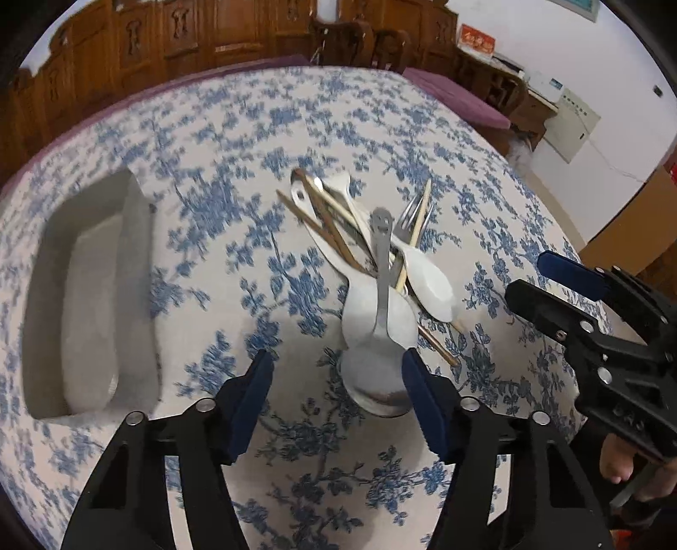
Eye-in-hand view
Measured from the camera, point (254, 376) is 9.2 centimetres away.
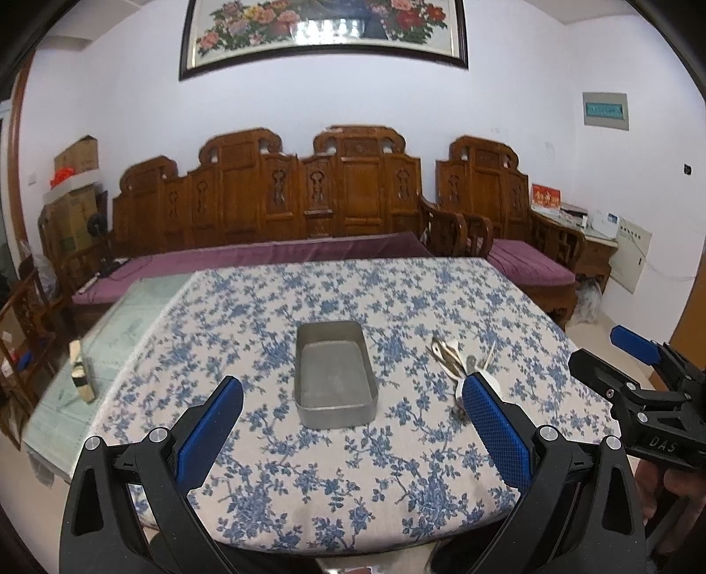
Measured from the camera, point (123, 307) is 66.6 centimetres away.
